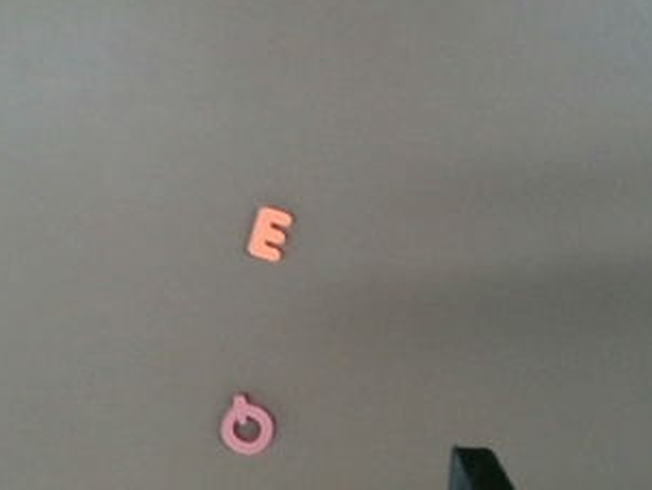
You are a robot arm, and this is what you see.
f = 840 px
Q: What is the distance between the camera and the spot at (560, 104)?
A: Approximately 53.1 centimeters.
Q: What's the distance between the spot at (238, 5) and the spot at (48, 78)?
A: Approximately 12.8 centimeters.
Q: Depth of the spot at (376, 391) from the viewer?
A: Approximately 55.5 centimeters.
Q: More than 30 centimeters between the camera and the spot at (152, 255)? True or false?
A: True.
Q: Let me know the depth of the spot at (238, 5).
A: Approximately 50.8 centimeters.
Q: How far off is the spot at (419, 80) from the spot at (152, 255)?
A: Approximately 20.2 centimeters.
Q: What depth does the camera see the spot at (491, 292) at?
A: Approximately 54.8 centimeters.
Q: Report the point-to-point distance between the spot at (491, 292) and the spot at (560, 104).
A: Approximately 12.6 centimeters.
